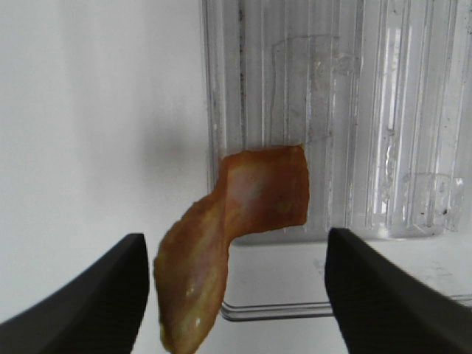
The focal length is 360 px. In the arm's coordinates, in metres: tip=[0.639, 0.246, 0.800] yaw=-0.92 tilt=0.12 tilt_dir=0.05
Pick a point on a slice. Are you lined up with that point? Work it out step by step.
Slice: pixel (259, 195)
Where the gripper would land: (230, 230)
Offset right in the image: about 0.018 m
Offset up in the image: about -0.001 m
Image right, in the arm's axes = (cos(yaw), sin(yaw)) = (cos(-0.92), sin(-0.92)) = (0.606, -0.796)
Image up, in the arm's axes = (-sin(yaw), cos(yaw)) = (0.796, 0.606)
Move = offset right * image right + offset up * image up = 0.018 * (0.606, -0.796) + (-0.001) * (0.796, 0.606) = (0.010, -0.015) m
New position = tip + move = (0.639, 0.246) + (0.010, -0.015) = (0.649, 0.231) m
Distance to move = sqrt(0.010^2 + (-0.015)^2) = 0.018 m
Lined up (within 0.02 m)? 0.018 < 0.02, so yes
